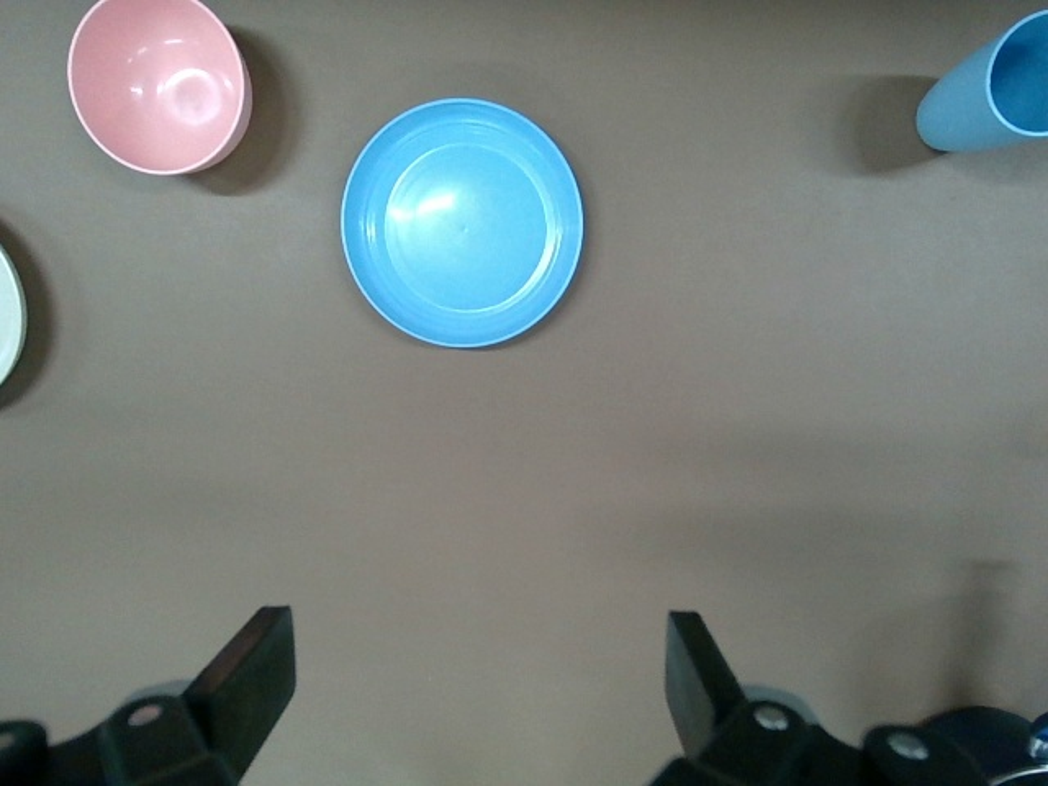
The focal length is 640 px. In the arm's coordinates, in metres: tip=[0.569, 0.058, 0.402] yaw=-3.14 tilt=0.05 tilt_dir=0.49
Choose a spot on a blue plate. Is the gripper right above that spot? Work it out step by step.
Blue plate: pixel (460, 203)
Going straight down, the gripper lands at: (529, 400)
Gap right in the picture ≈ -0.057 m
Gap up in the picture ≈ 0.168 m
Picture right, in the arm's axes = (cos(yaw), sin(yaw)) = (cos(-3.14), sin(-3.14)) = (-1.000, -0.002)
Picture up, in the arm's axes = (-sin(yaw), cos(yaw)) = (0.002, -1.000)
Move = gap right × picture right + gap up × picture up = -0.057 × (-1.000, -0.002) + 0.168 × (0.002, -1.000) = (0.057, -0.168) m
Target = tip + move = (0.569, 0.058) + (0.057, -0.168) = (0.626, -0.110) m
Distance to move = √(0.057² + (-0.168)²) = 0.177 m
Lined up (within 0.02 m)? 0.177 ≥ 0.02, so no
